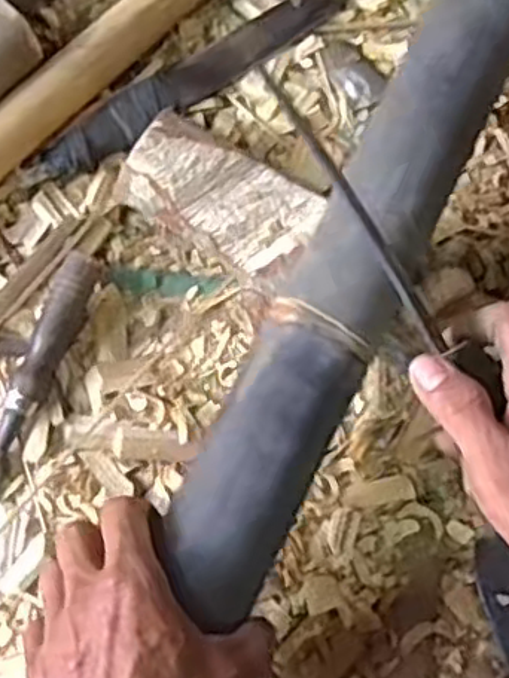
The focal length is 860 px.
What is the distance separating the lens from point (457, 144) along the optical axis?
510 mm

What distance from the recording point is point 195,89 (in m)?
0.603

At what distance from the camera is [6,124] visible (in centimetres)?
56.3

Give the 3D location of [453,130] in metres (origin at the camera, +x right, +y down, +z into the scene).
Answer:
(0.117, -0.124, 0.506)

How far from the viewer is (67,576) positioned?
0.431 metres

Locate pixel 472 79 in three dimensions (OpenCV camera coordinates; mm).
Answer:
(128, -154, 506)

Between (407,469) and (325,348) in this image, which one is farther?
(407,469)

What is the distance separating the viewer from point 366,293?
0.468 meters

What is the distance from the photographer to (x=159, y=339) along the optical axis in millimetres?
571

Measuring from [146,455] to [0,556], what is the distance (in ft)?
0.351

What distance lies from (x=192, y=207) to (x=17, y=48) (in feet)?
0.529

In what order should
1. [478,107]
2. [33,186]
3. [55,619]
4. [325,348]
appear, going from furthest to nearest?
[33,186]
[478,107]
[325,348]
[55,619]

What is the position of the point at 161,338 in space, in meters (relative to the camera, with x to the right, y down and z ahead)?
(-0.063, -0.001, 0.571)

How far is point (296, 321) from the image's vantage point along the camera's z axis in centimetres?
47.0

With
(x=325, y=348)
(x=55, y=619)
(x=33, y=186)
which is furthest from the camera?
(x=33, y=186)

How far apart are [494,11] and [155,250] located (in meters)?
0.263

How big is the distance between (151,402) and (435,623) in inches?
8.65

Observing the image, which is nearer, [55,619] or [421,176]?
[55,619]

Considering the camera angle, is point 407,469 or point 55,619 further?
point 407,469

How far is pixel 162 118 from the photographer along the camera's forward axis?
0.538 metres

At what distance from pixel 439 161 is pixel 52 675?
344mm

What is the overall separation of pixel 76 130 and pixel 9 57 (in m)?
0.066

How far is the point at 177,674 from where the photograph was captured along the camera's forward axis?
1.270 feet
